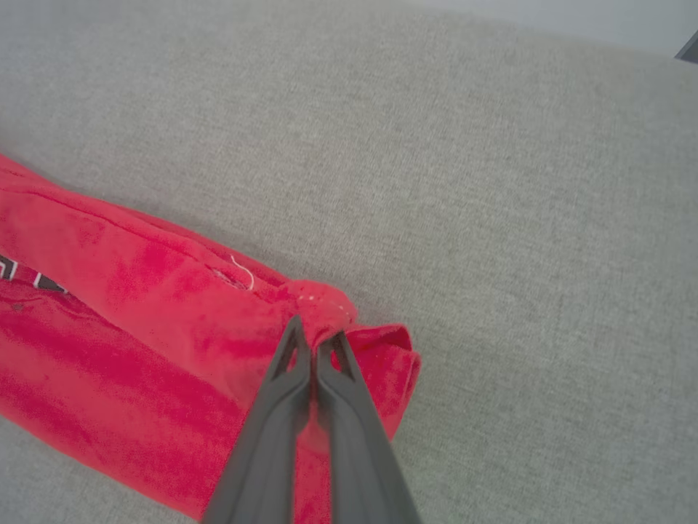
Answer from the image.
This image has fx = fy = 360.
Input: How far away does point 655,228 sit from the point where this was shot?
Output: Point 655,228 sits about 0.21 m away.
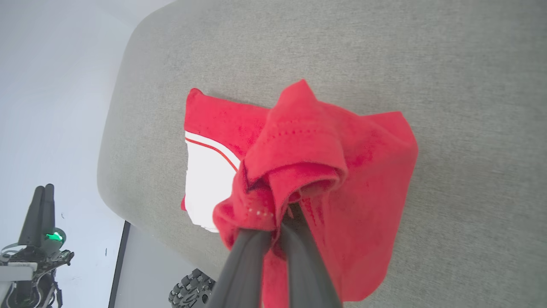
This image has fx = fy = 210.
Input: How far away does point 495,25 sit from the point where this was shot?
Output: Point 495,25 sits about 0.17 m away.
